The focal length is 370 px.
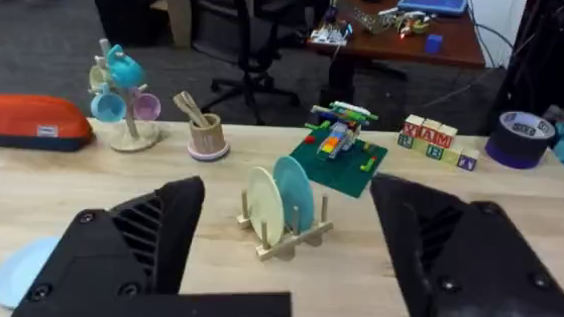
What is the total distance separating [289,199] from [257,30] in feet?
5.550

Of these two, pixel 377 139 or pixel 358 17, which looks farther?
pixel 358 17

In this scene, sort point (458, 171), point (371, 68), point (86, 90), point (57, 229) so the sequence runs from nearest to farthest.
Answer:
point (57, 229), point (458, 171), point (86, 90), point (371, 68)

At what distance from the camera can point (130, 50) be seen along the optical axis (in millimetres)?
3267

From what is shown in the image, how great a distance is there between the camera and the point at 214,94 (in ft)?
8.783

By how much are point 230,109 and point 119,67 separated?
72.67 inches

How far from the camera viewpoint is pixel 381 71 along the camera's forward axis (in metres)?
2.942

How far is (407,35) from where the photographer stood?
4.930 feet

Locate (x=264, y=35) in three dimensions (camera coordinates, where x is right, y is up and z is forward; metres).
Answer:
(-0.095, 0.682, 2.044)

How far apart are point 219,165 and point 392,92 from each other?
2.242 m

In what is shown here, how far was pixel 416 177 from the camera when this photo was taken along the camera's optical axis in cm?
67.9

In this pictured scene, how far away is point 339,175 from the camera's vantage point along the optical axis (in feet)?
2.223

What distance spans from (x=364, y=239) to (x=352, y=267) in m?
0.055

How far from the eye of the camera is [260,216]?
545mm

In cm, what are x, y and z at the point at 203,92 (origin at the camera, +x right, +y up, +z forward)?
(-57.2, 48.2, 268.7)

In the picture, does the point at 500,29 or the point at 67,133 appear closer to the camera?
the point at 67,133

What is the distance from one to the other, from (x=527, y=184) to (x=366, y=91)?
6.908 ft

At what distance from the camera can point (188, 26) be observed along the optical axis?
3.220m

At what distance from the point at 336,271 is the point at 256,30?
1.773 m

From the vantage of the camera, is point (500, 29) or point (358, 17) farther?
point (500, 29)

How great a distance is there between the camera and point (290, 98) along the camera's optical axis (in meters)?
2.591

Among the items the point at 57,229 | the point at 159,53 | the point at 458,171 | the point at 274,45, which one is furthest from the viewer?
the point at 159,53

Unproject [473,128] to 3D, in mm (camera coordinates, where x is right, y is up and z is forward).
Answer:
(1218, 190, 2334)
